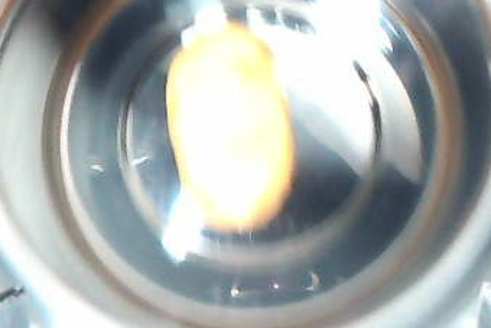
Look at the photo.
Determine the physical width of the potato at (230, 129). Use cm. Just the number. 5.1
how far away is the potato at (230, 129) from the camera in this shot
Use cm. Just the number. 25.9
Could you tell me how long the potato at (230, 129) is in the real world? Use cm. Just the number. 8.6
